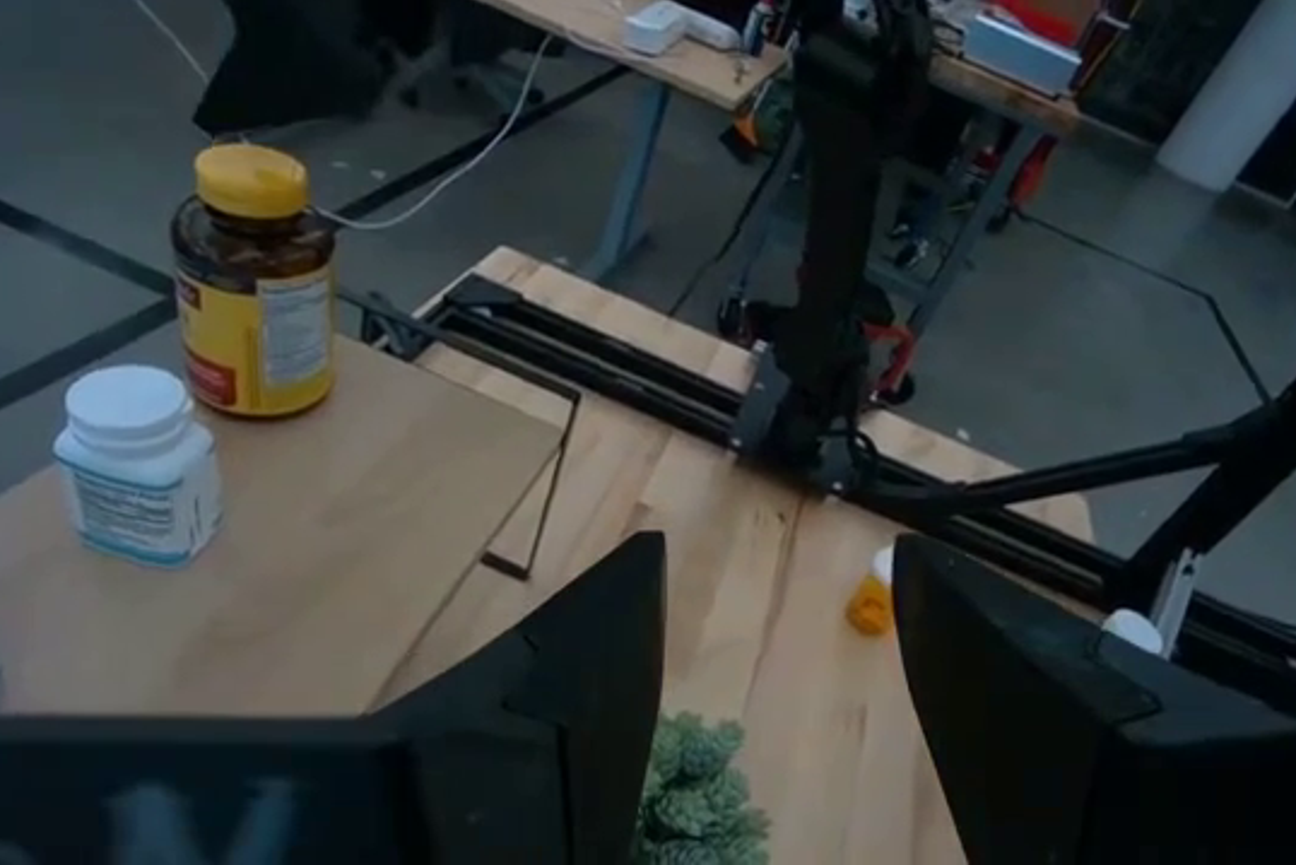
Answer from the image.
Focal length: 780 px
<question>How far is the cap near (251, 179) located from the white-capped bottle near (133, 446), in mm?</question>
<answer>Estimated: 136 millimeters.</answer>
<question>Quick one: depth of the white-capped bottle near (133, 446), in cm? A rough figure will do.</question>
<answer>It's about 31 centimeters away.</answer>
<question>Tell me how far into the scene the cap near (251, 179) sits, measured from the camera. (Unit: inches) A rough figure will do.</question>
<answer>Maybe 14 inches.</answer>
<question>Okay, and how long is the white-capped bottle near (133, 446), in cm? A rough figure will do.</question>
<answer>9 centimeters, roughly.</answer>
